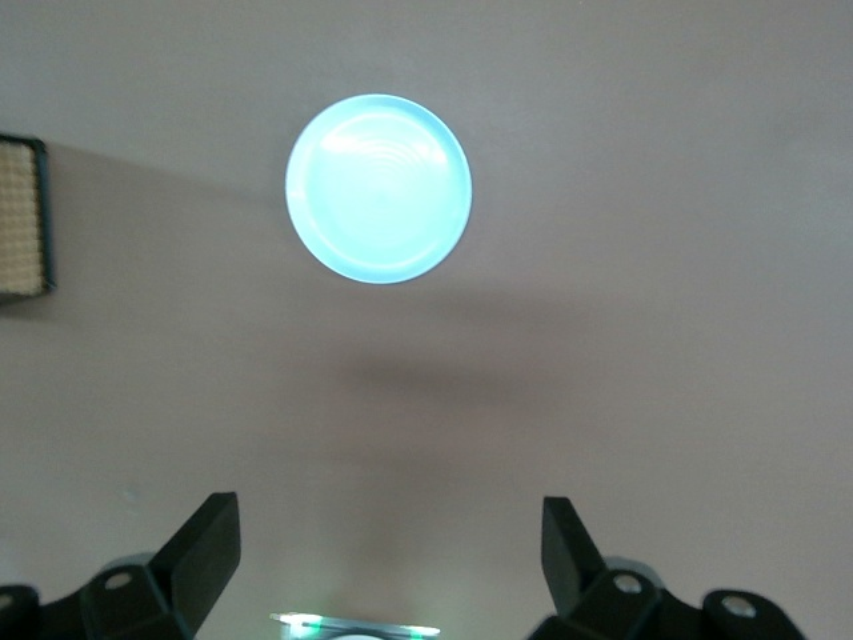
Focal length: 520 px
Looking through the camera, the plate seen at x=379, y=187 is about 20.8 inches away.
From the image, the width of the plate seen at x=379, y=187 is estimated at 7.4 inches.
